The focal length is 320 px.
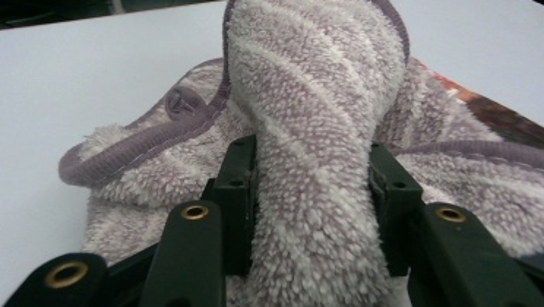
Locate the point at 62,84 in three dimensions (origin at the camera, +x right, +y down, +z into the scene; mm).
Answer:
(-140, -46, 210)

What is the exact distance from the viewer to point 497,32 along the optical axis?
358mm

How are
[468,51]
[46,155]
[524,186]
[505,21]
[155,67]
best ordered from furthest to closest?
[505,21] → [468,51] → [155,67] → [46,155] → [524,186]

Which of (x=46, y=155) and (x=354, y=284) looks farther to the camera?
(x=46, y=155)

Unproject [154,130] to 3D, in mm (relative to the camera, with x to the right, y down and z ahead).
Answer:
(-47, -9, 127)

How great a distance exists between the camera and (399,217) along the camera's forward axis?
7.4 centimetres

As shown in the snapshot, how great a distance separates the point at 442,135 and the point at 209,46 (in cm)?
20.6

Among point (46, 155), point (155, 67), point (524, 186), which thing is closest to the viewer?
point (524, 186)

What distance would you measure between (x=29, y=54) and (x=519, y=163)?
0.291 m

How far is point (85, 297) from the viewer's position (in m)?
0.051

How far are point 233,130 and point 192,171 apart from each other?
2.6 centimetres

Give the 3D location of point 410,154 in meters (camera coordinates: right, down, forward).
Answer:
(0.050, 0.000, 0.115)

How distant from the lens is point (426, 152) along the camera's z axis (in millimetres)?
111

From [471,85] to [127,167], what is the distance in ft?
0.919

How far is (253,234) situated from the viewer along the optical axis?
8.0cm

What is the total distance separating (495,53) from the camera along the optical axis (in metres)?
0.321

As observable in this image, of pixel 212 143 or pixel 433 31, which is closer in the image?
pixel 212 143

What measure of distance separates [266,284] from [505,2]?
54.9 centimetres

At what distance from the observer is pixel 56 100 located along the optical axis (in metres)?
0.198

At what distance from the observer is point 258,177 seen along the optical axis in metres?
0.087

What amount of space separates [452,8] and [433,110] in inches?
14.53

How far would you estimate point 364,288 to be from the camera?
0.237 feet

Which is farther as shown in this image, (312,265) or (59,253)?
(59,253)
